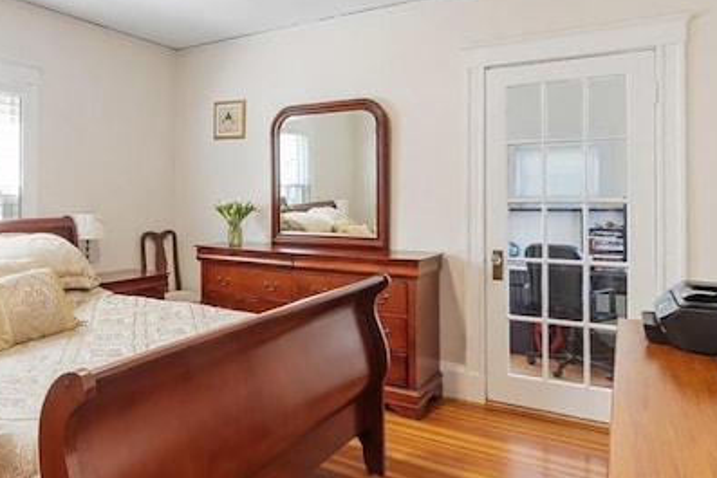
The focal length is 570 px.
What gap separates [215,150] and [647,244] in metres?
3.00

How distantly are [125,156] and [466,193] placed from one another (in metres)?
2.51

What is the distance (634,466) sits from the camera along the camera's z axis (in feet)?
3.84

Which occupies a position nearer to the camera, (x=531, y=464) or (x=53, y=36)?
(x=531, y=464)

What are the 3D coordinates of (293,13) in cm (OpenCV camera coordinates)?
(-45, -157, 378)

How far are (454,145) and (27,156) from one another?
8.98 feet

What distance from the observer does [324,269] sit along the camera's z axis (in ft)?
11.9

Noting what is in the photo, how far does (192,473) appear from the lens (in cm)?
160

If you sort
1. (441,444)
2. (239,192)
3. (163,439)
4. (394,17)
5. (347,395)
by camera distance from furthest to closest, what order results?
(239,192) > (394,17) > (441,444) > (347,395) > (163,439)

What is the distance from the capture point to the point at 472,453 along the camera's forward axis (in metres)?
3.02

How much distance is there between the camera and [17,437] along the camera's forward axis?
1.39 meters

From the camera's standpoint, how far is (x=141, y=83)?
4239 millimetres

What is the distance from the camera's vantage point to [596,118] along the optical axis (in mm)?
3325

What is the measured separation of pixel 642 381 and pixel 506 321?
195 cm

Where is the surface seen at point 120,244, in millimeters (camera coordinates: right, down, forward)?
(-1819, 44, 4129)

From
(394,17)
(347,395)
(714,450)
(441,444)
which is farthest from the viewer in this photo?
(394,17)

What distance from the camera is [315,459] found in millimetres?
2306

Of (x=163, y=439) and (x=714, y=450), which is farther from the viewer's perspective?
(x=163, y=439)

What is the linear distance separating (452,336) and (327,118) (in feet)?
5.50

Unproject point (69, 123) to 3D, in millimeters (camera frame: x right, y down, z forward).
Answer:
(-2009, -799, 3649)

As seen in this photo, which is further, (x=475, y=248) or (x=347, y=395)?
(x=475, y=248)

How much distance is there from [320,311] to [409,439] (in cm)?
117

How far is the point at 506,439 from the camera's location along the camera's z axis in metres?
3.21
